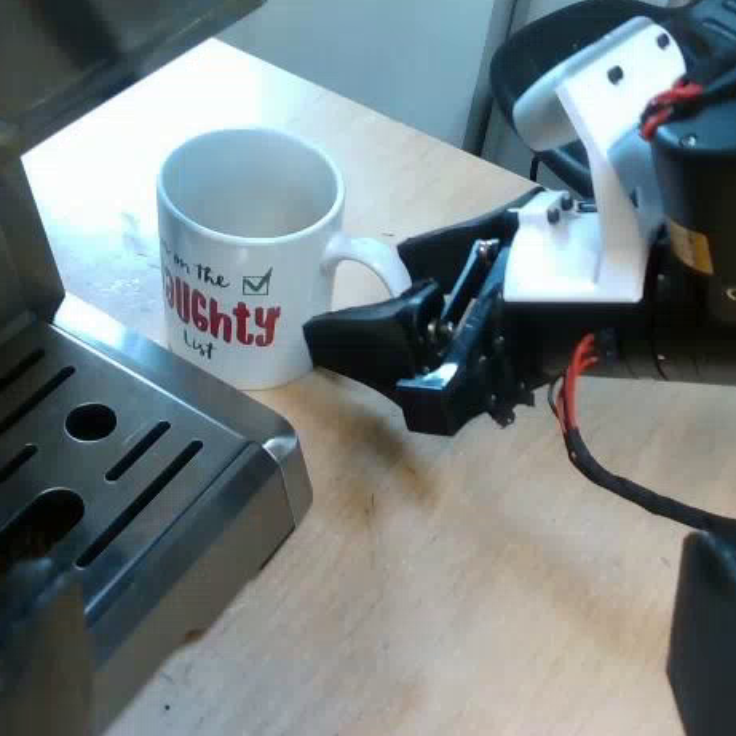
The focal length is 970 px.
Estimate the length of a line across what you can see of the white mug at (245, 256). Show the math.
Actual span ≈ 10.1 cm
Edge pixels: (164, 311), (345, 191)
Span in pixels = √((345 - 164)² + (311 - 191)²) = 217 px
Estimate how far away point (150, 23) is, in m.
0.21
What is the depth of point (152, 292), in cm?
49.8
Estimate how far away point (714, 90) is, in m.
0.28
